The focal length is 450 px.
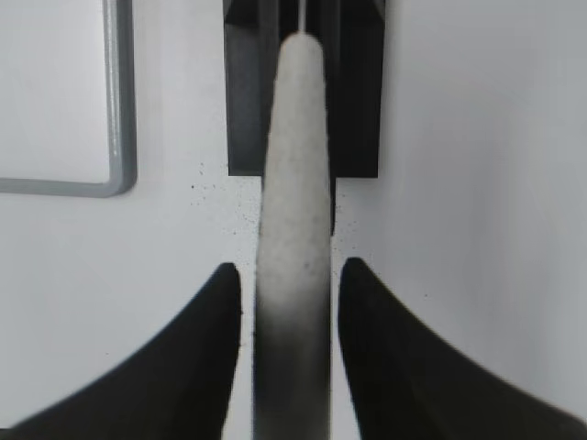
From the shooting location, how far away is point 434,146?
0.237 m

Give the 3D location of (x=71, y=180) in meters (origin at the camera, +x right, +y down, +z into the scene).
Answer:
(-0.118, -0.012, 0.239)

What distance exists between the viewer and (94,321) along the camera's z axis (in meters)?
0.262

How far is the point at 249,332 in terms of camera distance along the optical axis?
0.862 ft

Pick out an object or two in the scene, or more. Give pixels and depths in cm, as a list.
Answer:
- knife (293, 183): 9.7 cm

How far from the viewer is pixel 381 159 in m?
0.239

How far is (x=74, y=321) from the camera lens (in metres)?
0.263

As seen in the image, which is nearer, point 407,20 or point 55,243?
point 407,20

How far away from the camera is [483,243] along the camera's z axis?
0.247m

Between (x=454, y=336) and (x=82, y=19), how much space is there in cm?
25.9

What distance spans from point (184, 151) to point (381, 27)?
117 millimetres

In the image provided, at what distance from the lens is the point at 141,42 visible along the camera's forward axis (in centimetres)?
22.9

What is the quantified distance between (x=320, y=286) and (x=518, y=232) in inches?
7.31

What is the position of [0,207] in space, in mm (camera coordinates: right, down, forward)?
(-161, 3, 248)

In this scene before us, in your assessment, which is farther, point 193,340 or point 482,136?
point 482,136

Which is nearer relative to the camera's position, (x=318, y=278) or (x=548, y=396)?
(x=318, y=278)

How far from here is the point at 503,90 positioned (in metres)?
0.230

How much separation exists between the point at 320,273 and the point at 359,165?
5.67 inches
